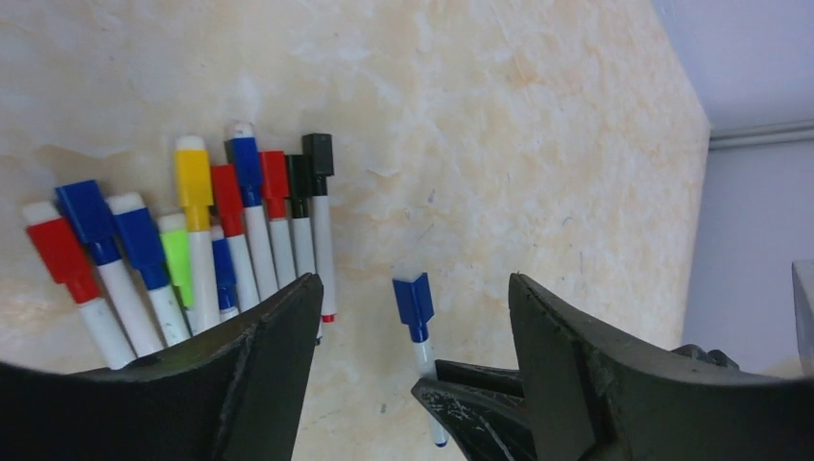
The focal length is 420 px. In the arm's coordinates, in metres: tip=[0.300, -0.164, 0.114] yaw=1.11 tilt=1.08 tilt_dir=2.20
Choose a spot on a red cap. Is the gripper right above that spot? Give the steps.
Red cap: pixel (225, 175)
Where the gripper would land: (291, 270)
Gap right in the picture ≈ -0.041 m
Gap up in the picture ≈ 0.046 m
Picture right, in the arm's axes = (cos(yaw), sin(yaw)) = (cos(1.11), sin(1.11)) = (0.445, 0.896)
Picture up, in the arm's axes = (-sin(yaw), cos(yaw)) = (-0.896, 0.445)
Move = gap right × picture right + gap up × picture up = -0.041 × (0.445, 0.896) + 0.046 × (-0.896, 0.445) = (-0.059, -0.016) m
Target = tip + move = (0.300, -0.164) + (-0.059, -0.016) = (0.241, -0.180) m
Distance to move = √((-0.059)² + (-0.016)²) = 0.061 m
Lined up (within 0.02 m)? 0.061 ≥ 0.02, so no
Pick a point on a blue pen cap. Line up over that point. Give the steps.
Blue pen cap: pixel (136, 230)
Where the gripper would land: (291, 270)
Gap right in the picture ≈ -0.074 m
Gap up in the picture ≈ 0.020 m
Picture right, in the arm's axes = (cos(yaw), sin(yaw)) = (cos(1.11), sin(1.11)) = (0.445, 0.896)
Picture up, in the arm's axes = (-sin(yaw), cos(yaw)) = (-0.896, 0.445)
Move = gap right × picture right + gap up × picture up = -0.074 × (0.445, 0.896) + 0.020 × (-0.896, 0.445) = (-0.051, -0.057) m
Target = tip + move = (0.300, -0.164) + (-0.051, -0.057) = (0.249, -0.221) m
Distance to move = √((-0.051)² + (-0.057)²) = 0.076 m
Lined up to begin with (within 0.02 m)? 0.076 ≥ 0.02, so no
